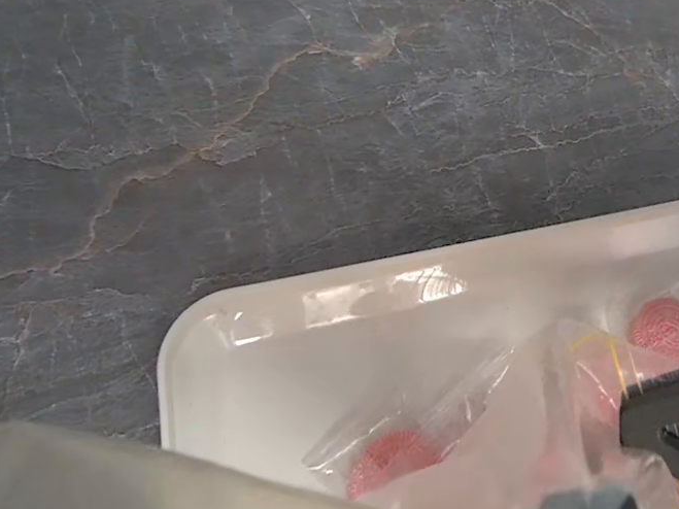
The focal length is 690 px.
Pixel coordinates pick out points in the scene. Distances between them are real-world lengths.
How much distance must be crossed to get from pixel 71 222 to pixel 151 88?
0.246 ft

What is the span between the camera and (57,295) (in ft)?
1.243

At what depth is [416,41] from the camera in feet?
1.398

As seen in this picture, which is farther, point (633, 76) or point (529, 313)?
point (633, 76)

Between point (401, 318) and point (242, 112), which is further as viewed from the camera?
point (242, 112)

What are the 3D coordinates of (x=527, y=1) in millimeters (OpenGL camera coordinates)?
(122, 158, -439)

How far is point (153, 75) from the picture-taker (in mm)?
415

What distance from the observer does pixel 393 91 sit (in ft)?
1.360

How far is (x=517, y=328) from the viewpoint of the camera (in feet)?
1.205

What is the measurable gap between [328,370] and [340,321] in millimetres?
22

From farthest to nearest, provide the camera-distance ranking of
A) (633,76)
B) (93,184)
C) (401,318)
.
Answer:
(633,76), (93,184), (401,318)

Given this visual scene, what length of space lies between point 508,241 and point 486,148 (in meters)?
0.065

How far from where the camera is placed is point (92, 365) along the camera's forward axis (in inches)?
14.54

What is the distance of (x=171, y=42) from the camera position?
421mm

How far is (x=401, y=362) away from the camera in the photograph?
361 mm

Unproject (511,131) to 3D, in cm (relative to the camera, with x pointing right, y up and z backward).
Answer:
(10.2, 6.9, -40.8)

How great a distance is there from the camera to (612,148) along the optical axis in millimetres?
405

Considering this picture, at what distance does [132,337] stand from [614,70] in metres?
0.304

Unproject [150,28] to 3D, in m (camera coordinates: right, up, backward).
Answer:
(-0.096, 0.119, -0.424)

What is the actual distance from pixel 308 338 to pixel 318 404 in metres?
0.029

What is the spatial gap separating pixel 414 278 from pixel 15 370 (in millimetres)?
169

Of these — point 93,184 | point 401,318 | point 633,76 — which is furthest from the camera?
point 633,76
